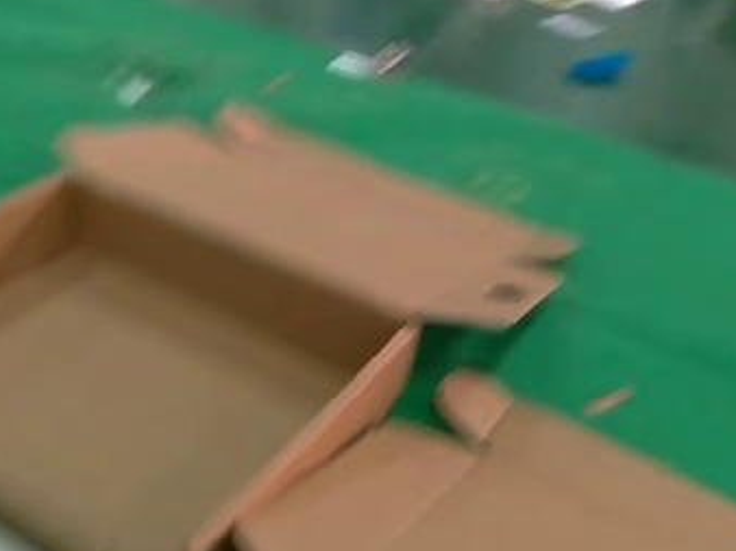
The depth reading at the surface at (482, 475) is 422 mm.
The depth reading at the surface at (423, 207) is 633 mm.
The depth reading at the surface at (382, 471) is 394 mm.
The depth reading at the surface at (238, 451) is 425 mm.
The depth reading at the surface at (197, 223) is 493 mm.
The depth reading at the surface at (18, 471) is 396 mm.
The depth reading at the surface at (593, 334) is 536 mm.
